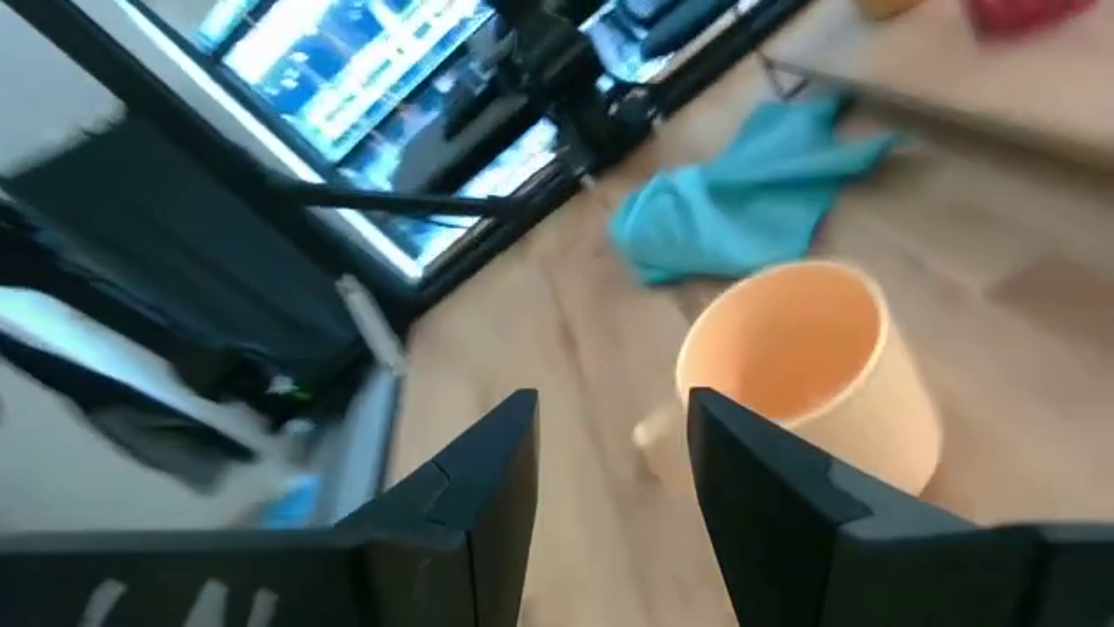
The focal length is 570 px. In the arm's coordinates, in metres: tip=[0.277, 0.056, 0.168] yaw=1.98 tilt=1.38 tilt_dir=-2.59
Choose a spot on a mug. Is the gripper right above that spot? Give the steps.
Mug: at (810, 384)
Going straight down, the gripper lands: below the picture
Offset right in the picture ≈ 0.021 m
Offset up in the picture ≈ 0.117 m
Picture right, in the arm's axes = (cos(yaw), sin(yaw)) = (cos(1.98), sin(1.98)) = (-0.398, 0.917)
Picture up, in the arm's axes = (-sin(yaw), cos(yaw)) = (-0.917, -0.398)
Move = offset right * picture right + offset up * picture up = 0.021 * (-0.398, 0.917) + 0.117 * (-0.917, -0.398) = (-0.116, -0.027) m
Goal = tip + move = (0.277, 0.056) + (-0.116, -0.027) = (0.161, 0.029) m
Distance to move = sqrt((-0.116)^2 + (-0.027)^2) = 0.119 m
Lined up (within 0.02 m)? 0.119 >= 0.02, so no
